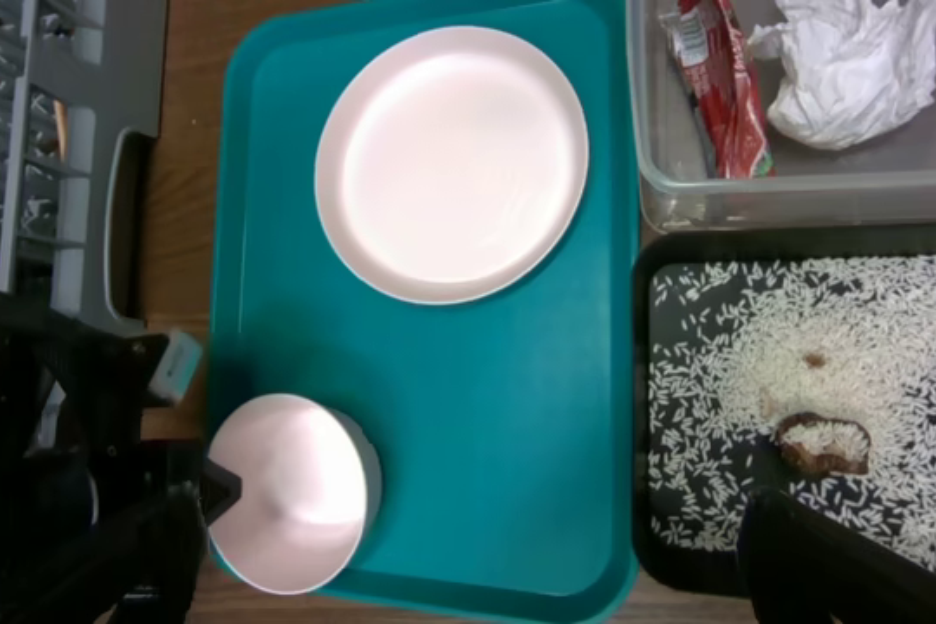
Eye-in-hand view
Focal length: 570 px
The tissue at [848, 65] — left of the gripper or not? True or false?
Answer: False
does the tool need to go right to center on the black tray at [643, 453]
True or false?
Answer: True
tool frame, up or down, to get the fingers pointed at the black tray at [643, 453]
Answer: The gripper should go down.
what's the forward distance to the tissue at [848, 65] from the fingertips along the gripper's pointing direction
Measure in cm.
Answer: 23.0 cm or so.
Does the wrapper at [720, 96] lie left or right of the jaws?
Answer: It's right for the wrapper at [720, 96].
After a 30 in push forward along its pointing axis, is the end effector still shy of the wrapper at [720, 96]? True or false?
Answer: False
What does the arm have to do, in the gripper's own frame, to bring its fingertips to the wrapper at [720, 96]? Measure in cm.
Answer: It's 14.5 cm right, 4.9 cm up and 27.7 cm forward in the gripper's frame.
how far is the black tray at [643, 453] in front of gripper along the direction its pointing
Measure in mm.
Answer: Estimated 193 mm.
